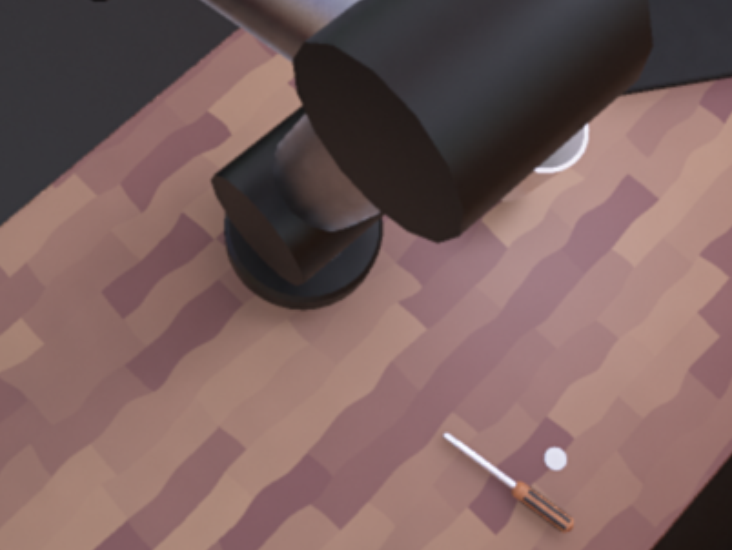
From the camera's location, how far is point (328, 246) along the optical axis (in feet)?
1.99

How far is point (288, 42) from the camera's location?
0.38 m

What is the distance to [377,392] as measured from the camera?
730 mm

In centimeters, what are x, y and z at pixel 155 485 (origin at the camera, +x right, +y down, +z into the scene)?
(-16.5, 16.5, 68.7)

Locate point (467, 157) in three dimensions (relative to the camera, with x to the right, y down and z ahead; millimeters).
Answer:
(36, -42, 325)

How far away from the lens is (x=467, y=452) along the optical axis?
71.8 cm

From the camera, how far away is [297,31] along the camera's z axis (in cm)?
37.2

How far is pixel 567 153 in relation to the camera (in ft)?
2.40

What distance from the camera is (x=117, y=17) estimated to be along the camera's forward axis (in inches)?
60.99

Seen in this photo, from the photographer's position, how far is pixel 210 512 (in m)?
0.69

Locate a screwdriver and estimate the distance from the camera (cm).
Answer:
(521, 492), 71.2 cm
